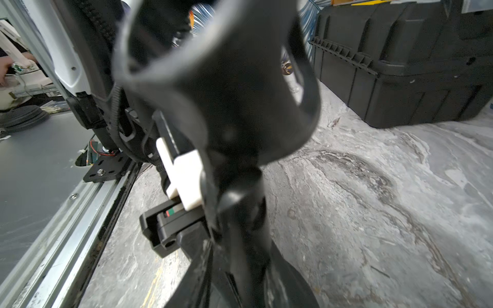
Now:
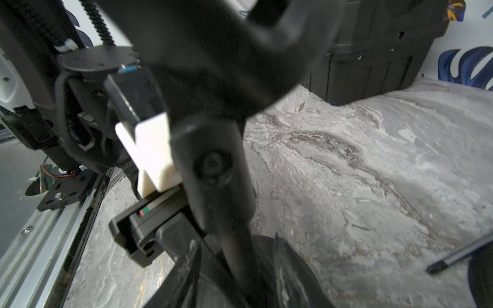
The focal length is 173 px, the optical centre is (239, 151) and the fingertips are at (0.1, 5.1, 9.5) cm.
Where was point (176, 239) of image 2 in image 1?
[193, 245]
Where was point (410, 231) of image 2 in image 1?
[438, 290]
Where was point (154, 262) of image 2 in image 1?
[171, 254]
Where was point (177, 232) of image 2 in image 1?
[194, 239]
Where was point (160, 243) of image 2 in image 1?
[179, 246]
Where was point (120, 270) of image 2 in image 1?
[141, 252]
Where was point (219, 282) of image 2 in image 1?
[225, 294]
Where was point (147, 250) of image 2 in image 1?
[167, 247]
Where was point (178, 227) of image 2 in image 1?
[196, 234]
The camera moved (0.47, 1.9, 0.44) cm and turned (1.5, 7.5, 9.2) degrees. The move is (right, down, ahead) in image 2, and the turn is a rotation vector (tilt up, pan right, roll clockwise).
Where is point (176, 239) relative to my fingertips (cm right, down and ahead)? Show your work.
Match in image 1: (193, 245)
Lens distortion: small
With the camera's turn undone = (193, 245) rotated by (-1.5, -7.5, -9.2) degrees = (184, 263)
Shift in y = 263 − 239 = 24 px
Pixels from centre = 263 − 151 = 112 px
Depth = (focal length × move down − pixels from centre × move ahead) ÷ shift = (173 × 1.9 − 112 × 0.44) ÷ 24 = (328.7 − 49.28) ÷ 24 = 279.42 ÷ 24 = 11.6 cm
Right of the camera ≈ -4.2 cm
Down from the camera ≈ 5.6 cm
From the fingertips = (right, down, depth) − fingertips = (-4.2, 5.6, 11.6) − (0.1, 5.1, 9.5) = (-4.3, 0.5, 2.1) cm
Is that point where the fingertips would close? no
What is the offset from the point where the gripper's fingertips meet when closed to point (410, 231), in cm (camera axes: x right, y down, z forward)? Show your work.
Match in image 1: (438, 290)
Lens distortion: small, but non-square pixels can throw off triangulation
Depth ≈ 16.9 cm
Right of the camera ≈ 16.8 cm
Down from the camera ≈ 7.3 cm
From the fingertips = (right, down, depth) − fingertips = (16.8, 7.3, 16.9) − (0.1, 5.1, 9.5) = (16.7, 2.2, 7.4) cm
Is that point where the fingertips would close? no
